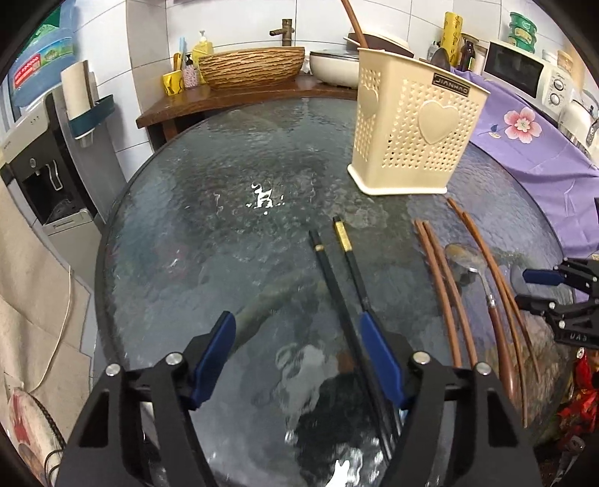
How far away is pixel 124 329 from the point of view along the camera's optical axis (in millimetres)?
143

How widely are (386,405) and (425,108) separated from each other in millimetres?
247

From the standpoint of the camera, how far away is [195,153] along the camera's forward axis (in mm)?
312

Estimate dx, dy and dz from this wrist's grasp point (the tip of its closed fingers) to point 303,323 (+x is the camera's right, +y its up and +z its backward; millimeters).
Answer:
(3, -15, -26)

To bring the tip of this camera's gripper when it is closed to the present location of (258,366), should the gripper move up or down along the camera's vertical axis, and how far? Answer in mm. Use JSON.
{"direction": "down", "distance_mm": 40}

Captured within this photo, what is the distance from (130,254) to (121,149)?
778mm

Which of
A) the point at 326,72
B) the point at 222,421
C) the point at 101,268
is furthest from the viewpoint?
the point at 326,72

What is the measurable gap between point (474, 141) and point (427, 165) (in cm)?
58.2

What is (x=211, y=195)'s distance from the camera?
0.244m

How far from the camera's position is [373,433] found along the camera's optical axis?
10.7 cm

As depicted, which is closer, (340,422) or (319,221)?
(340,422)

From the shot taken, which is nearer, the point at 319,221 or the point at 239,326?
the point at 239,326

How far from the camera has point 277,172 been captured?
0.271 m

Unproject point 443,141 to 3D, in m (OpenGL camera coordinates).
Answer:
(0.158, 0.123, -0.194)

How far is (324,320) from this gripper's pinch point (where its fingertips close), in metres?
0.035

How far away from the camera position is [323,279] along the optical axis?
0.179m

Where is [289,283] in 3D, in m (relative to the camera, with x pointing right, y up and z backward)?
(-0.008, -0.023, -0.176)

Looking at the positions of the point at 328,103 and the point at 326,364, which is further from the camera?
the point at 328,103

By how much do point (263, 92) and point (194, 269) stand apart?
62.9 centimetres

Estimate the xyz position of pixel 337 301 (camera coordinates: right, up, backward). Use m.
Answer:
(0.029, -0.036, -0.166)

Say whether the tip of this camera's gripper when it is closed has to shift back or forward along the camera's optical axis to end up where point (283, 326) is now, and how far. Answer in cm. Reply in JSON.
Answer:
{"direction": "forward", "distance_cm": 2.5}

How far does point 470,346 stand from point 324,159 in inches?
10.93

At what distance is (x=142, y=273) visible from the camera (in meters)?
0.177

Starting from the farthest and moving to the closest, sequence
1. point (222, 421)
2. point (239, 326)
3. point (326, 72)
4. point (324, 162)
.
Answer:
point (326, 72), point (324, 162), point (239, 326), point (222, 421)

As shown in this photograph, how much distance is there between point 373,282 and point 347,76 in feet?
2.382

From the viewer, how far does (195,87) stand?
2.339ft

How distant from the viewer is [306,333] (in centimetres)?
15.2
